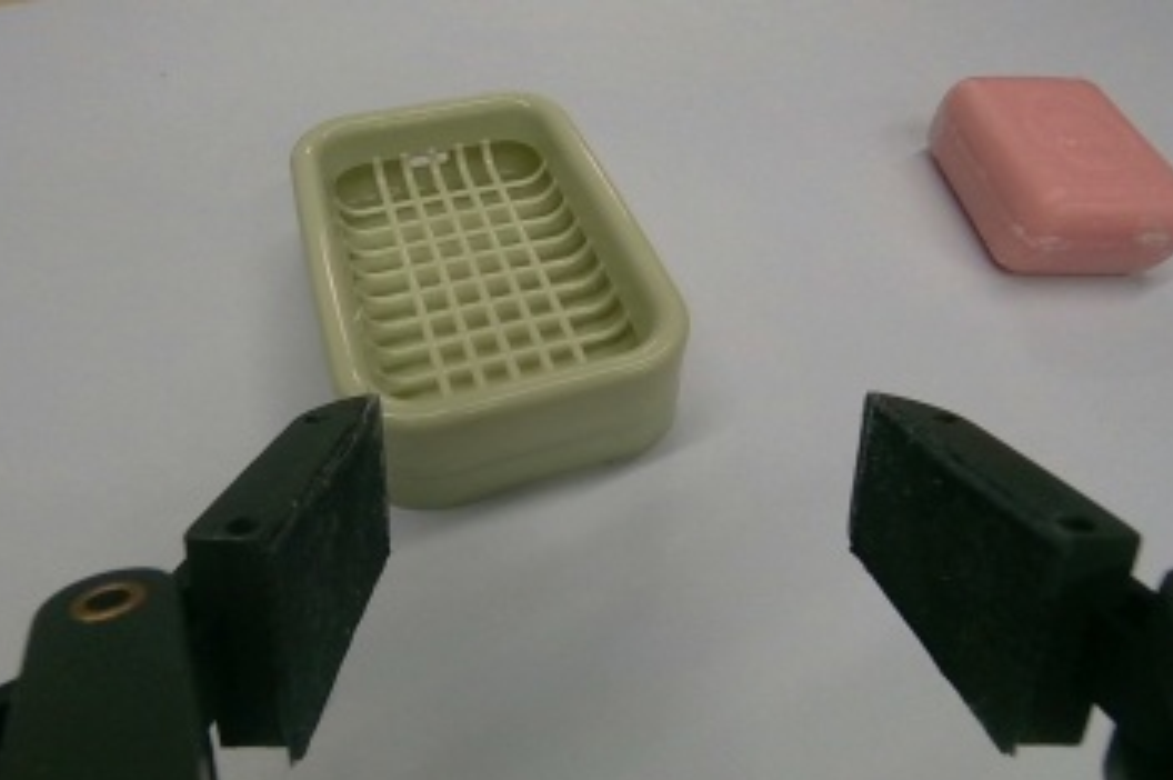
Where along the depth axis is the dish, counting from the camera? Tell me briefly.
19.7 cm, roughly.
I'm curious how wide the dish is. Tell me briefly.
8.3 cm or so.
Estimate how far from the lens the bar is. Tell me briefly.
Depth: 21.7 cm.
